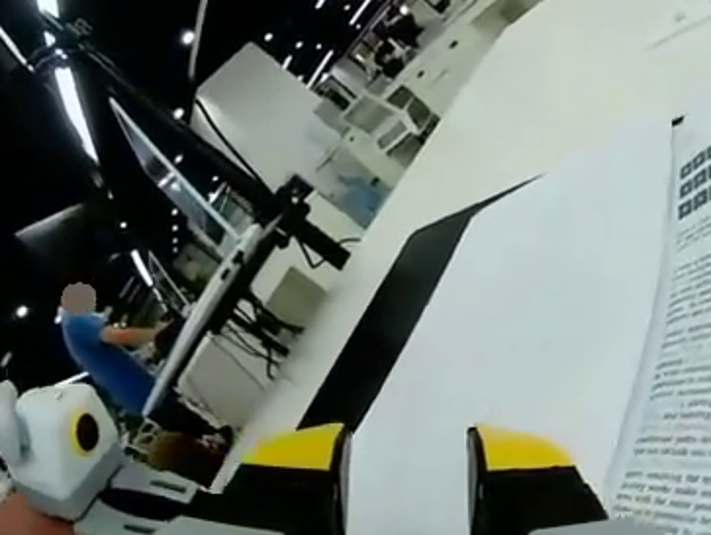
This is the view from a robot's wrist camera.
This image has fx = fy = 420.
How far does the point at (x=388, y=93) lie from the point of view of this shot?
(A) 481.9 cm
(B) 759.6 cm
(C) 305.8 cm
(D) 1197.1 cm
(C) 305.8 cm
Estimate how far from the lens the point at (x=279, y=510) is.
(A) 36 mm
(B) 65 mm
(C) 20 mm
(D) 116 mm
(B) 65 mm
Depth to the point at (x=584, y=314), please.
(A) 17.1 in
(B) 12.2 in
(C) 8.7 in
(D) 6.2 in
(D) 6.2 in
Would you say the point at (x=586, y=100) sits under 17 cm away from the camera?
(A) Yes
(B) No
(B) No
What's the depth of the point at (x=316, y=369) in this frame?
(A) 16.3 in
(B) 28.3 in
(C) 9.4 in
(A) 16.3 in
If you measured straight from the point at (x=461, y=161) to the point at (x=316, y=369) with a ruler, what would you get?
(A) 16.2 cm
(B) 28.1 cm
(B) 28.1 cm
